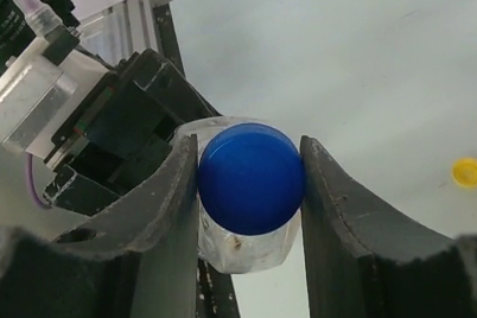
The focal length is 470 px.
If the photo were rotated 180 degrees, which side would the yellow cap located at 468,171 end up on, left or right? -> left
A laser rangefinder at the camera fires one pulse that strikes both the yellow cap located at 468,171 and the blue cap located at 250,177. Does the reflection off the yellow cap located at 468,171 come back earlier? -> no
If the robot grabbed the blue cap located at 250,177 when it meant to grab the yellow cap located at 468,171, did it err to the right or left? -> left
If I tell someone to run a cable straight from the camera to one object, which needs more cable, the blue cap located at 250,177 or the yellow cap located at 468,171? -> the yellow cap
